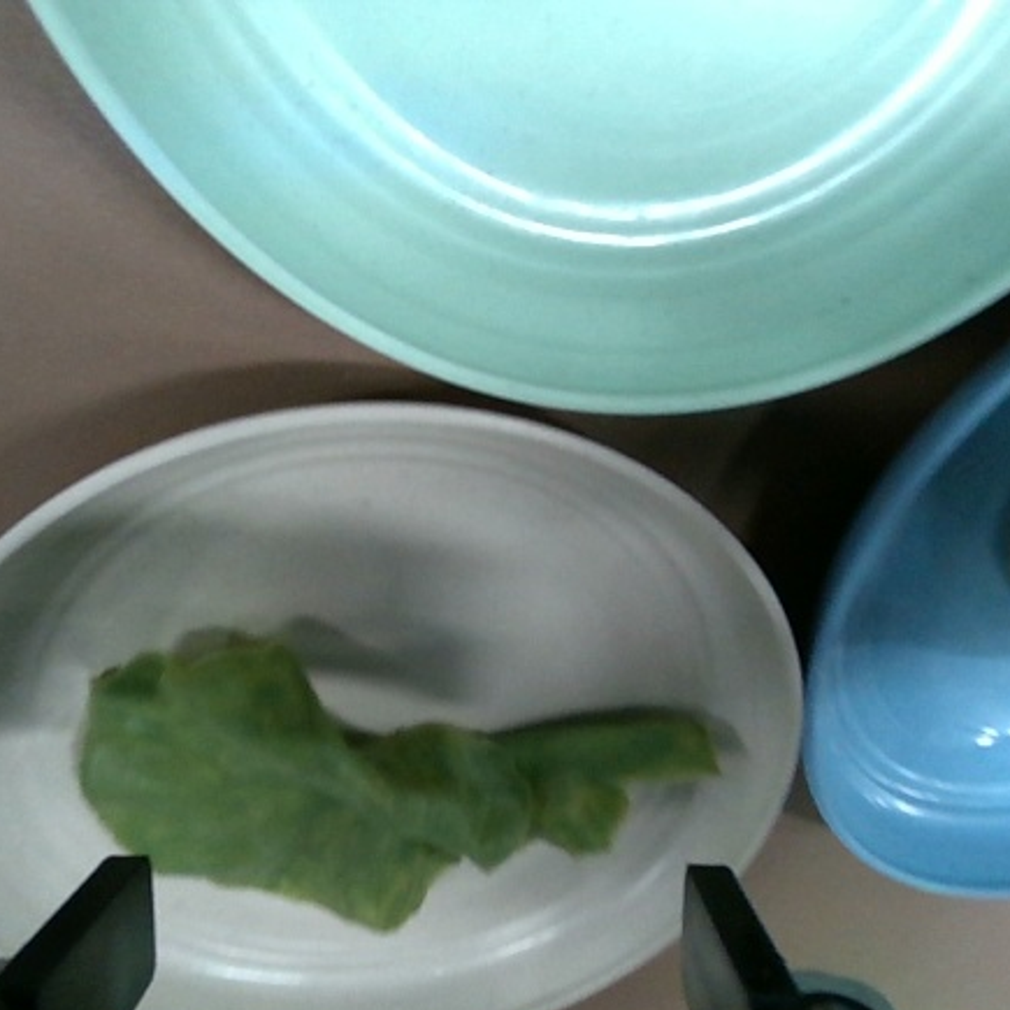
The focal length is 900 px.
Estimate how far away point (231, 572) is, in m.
0.187
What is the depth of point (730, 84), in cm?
14.9
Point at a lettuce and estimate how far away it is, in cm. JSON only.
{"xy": [333, 792], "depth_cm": 20.3}
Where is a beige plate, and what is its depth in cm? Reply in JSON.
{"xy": [8, 674], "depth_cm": 18.3}
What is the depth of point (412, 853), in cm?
22.1
